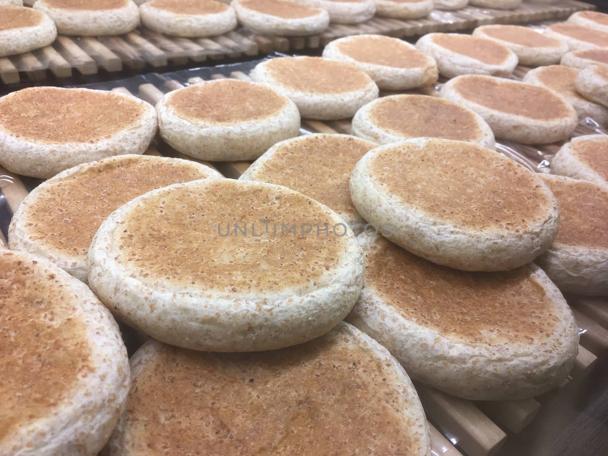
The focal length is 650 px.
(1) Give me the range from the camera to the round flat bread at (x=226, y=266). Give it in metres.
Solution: 0.302
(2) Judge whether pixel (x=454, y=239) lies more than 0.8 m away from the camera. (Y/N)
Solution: N
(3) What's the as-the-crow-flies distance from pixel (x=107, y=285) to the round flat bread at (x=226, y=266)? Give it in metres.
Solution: 0.054
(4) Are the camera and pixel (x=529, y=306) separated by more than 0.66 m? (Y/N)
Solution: N
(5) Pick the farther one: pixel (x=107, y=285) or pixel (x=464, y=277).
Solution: pixel (x=464, y=277)
